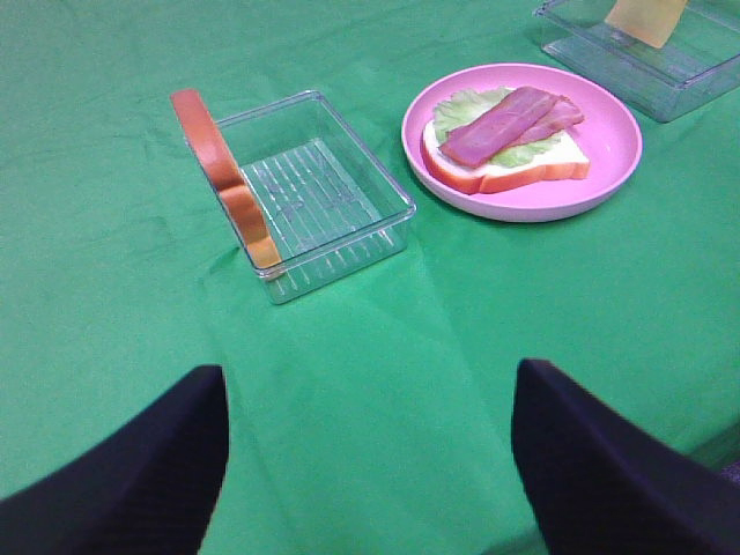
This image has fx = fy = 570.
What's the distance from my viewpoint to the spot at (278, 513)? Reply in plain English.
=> The spot at (278, 513) is at a depth of 0.342 m.
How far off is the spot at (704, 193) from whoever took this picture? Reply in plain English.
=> Measured from the camera, the spot at (704, 193) is 0.497 m away.
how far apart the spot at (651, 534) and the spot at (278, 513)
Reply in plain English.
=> The Euclidean distance from the spot at (651, 534) to the spot at (278, 513) measures 0.312 m.
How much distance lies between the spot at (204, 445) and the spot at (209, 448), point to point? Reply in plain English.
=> The spot at (209, 448) lies at a distance from the spot at (204, 445) of about 0.003 m.
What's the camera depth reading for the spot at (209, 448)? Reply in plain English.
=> From the viewpoint of this photo, the spot at (209, 448) is 0.107 m away.
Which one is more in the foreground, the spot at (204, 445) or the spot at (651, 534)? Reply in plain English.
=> Weighing the spot at (204, 445) against the spot at (651, 534) for camera distance, the nearer is the spot at (651, 534).
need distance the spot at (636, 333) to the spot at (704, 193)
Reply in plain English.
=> The vector from the spot at (636, 333) to the spot at (704, 193) has a length of 0.171 m.
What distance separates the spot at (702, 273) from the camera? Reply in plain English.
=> The z-distance from the camera to the spot at (702, 273) is 0.441 m.
